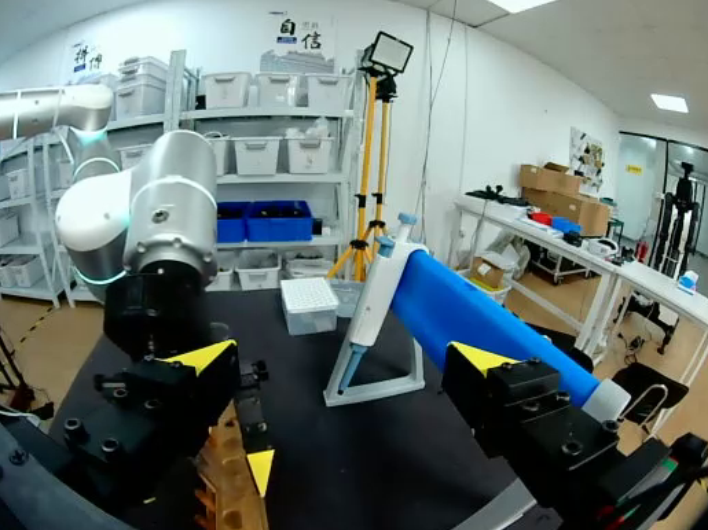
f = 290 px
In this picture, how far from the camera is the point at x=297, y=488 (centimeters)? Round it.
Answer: 27
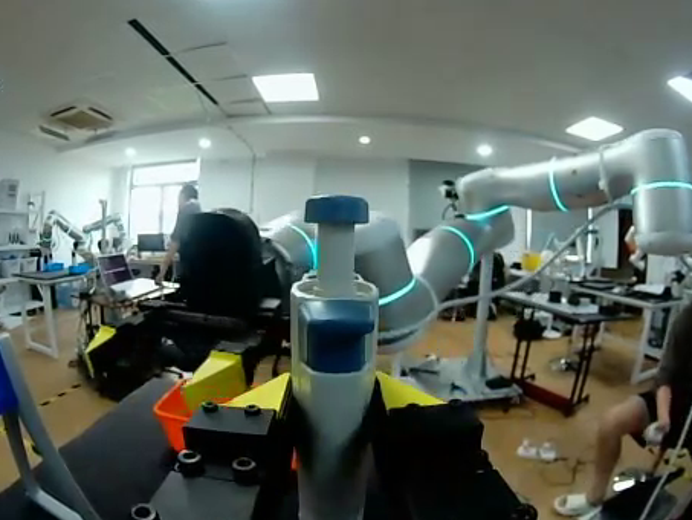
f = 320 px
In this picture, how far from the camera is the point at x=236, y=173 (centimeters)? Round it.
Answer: 522
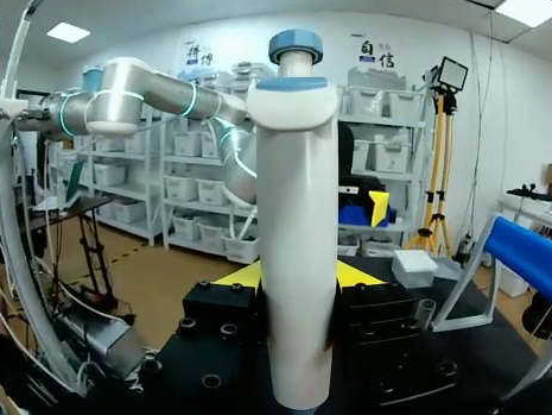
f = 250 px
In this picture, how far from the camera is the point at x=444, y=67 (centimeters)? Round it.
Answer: 120
